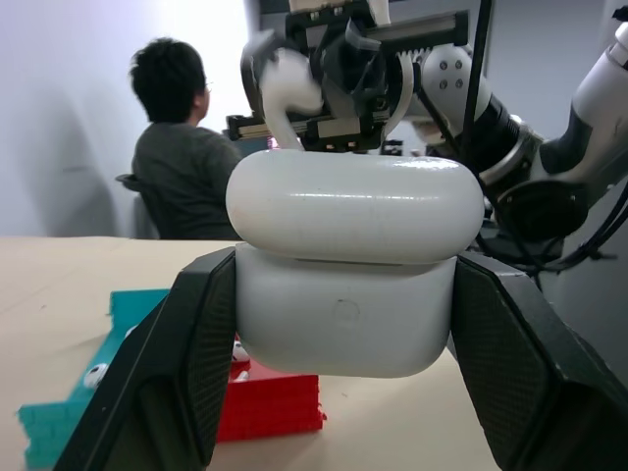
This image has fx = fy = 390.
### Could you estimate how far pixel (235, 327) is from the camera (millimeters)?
About 90 mm

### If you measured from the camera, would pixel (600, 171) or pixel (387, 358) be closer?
Pixel (387, 358)

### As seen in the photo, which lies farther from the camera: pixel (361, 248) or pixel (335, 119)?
Pixel (335, 119)

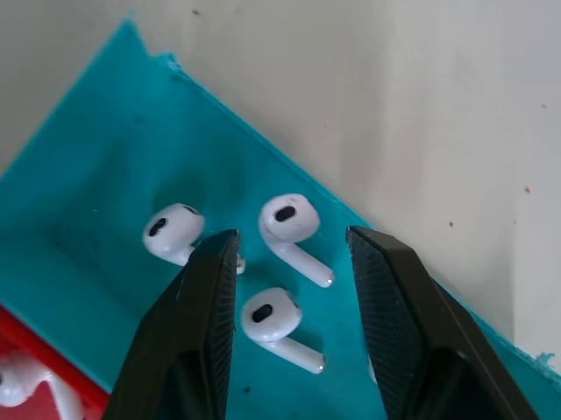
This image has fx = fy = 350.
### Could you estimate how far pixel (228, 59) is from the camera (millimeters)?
About 115 mm

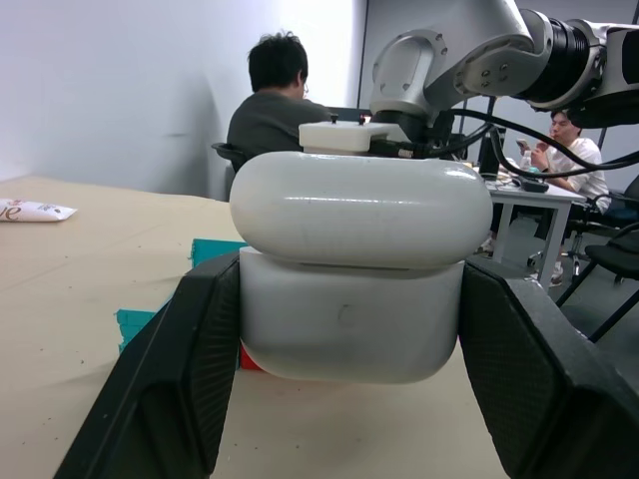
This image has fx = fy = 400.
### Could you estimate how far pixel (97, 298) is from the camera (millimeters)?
About 304 mm

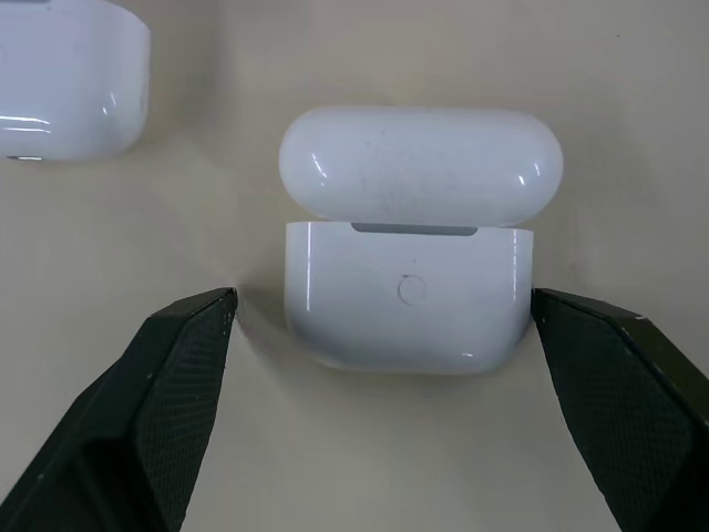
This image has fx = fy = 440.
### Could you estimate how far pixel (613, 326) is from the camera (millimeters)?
About 70 mm

